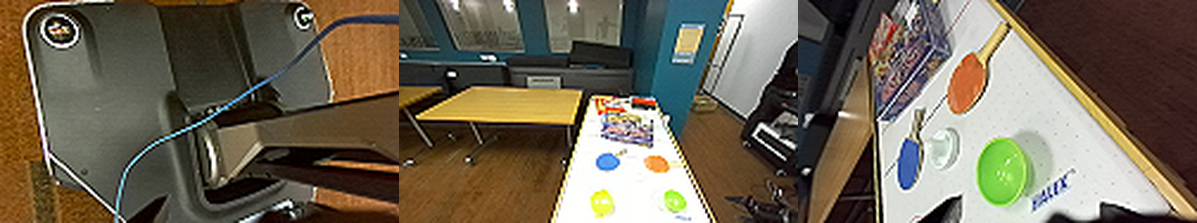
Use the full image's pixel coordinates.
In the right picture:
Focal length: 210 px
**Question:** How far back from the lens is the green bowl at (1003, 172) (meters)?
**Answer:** 0.396

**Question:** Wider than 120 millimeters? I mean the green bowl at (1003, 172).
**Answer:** Nope.

